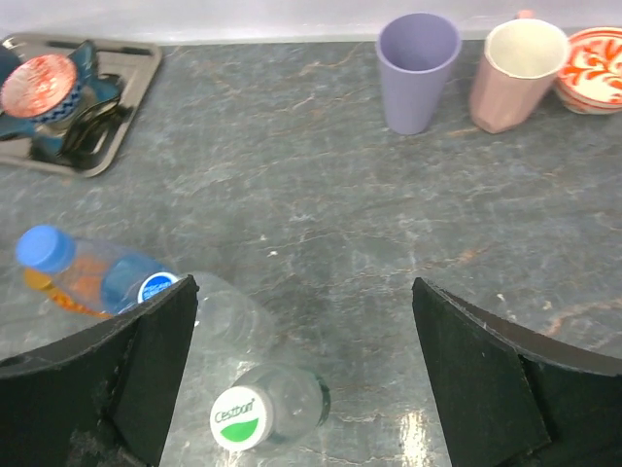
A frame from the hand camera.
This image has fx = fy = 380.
Q1. Identify the direction, left or right, in which the orange bottle must move to be horizontally centred in the picture.
A1. Right

Q2. Tell me: right or left, which direction moves the gripper toward the blue cap at pixel column 46, row 250?
A2. Left

